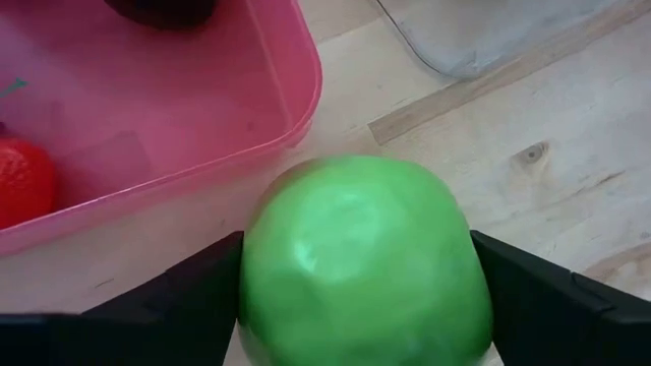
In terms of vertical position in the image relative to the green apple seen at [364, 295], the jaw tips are further up.
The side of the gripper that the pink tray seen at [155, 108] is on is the left.
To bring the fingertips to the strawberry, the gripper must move 13 centimetres left, 2 centimetres up and 2 centimetres forward.
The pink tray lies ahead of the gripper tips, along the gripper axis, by 5 centimetres.
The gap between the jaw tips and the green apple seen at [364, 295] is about 4 centimetres.
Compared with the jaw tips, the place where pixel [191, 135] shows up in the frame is higher.
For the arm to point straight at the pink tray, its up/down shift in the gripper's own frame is 4 centimetres up.
